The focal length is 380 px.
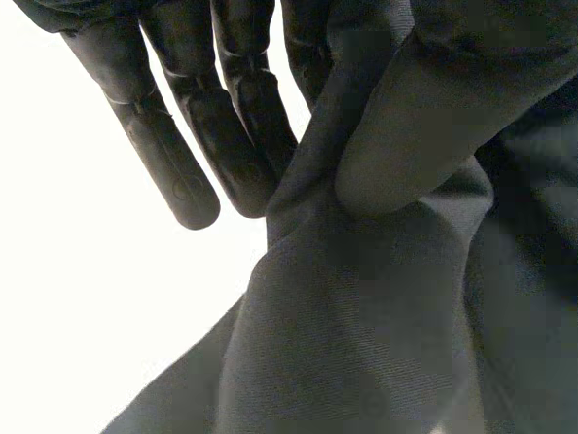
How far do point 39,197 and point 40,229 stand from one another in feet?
0.187

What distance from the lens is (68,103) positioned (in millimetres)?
624

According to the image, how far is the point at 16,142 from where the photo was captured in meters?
0.609

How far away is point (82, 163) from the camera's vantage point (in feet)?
2.166

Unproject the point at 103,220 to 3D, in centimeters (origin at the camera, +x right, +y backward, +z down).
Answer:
(-32.0, -66.4, 0.6)

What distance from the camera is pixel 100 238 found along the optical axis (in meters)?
0.608

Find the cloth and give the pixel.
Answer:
(355, 326)

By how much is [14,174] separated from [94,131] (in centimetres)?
14.0

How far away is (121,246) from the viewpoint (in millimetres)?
572

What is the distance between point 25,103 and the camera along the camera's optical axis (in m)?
0.598

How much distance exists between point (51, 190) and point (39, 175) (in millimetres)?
29

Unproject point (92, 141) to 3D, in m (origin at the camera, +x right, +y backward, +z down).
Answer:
(-0.334, -0.657, -0.129)

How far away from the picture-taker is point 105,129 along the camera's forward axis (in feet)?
2.168

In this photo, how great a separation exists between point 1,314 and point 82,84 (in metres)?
0.368

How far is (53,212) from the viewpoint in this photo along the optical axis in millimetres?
663
